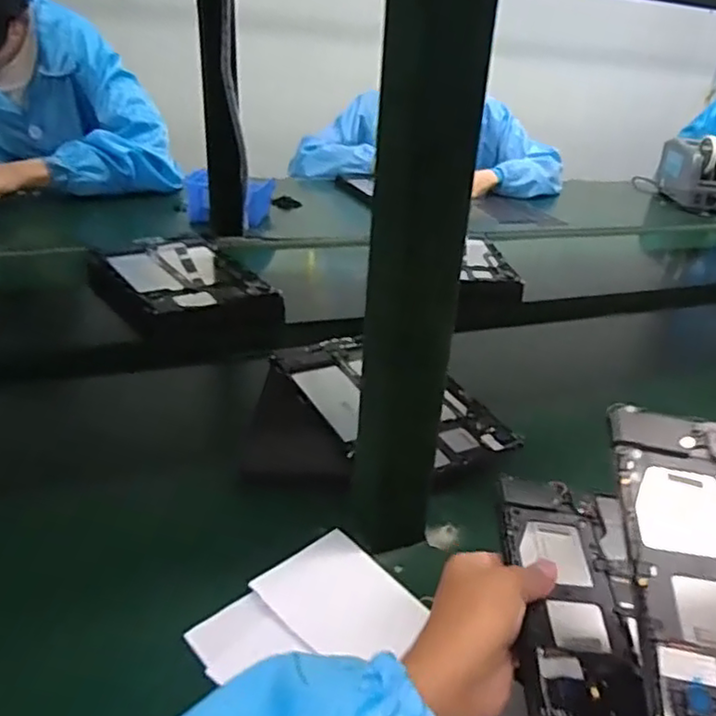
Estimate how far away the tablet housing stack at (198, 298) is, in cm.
80.1
